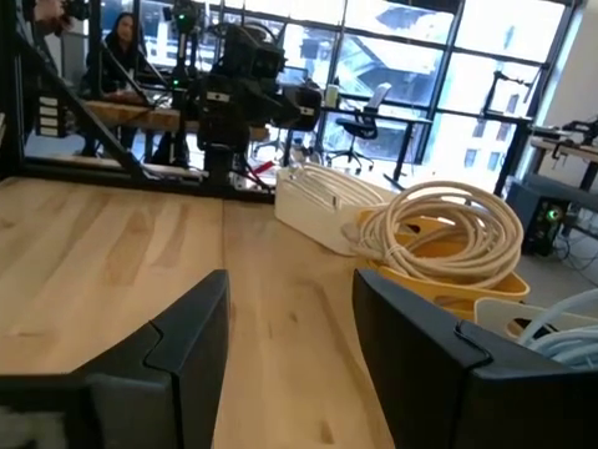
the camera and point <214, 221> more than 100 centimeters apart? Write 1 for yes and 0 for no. 0
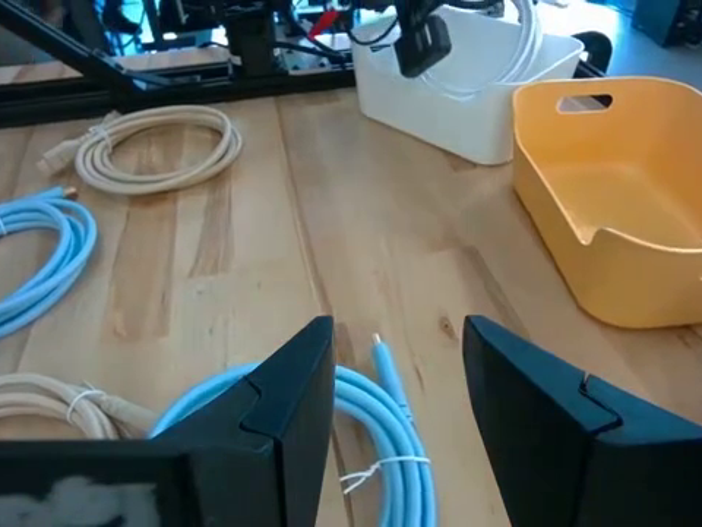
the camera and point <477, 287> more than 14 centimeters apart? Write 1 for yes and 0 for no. 1
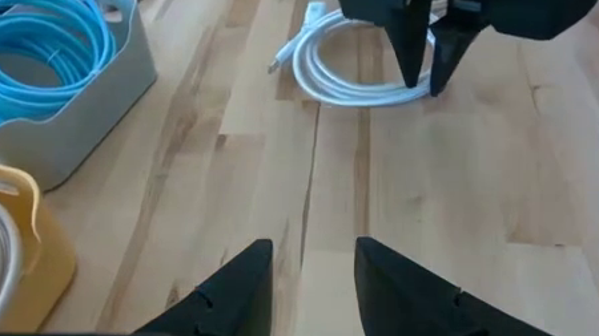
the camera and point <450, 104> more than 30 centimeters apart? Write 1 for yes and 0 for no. 1
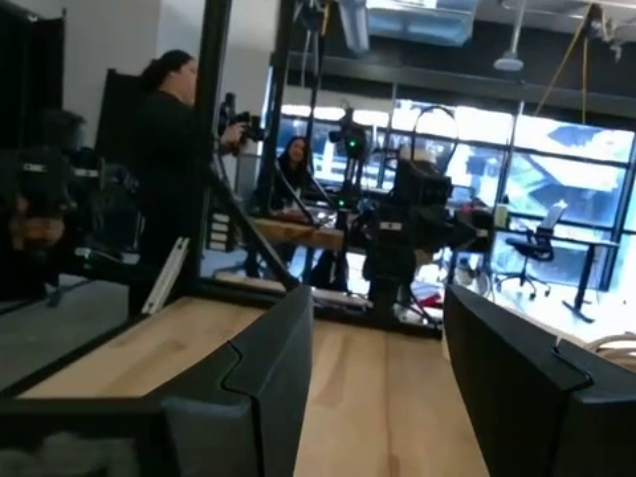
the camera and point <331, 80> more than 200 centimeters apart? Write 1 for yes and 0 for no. 1
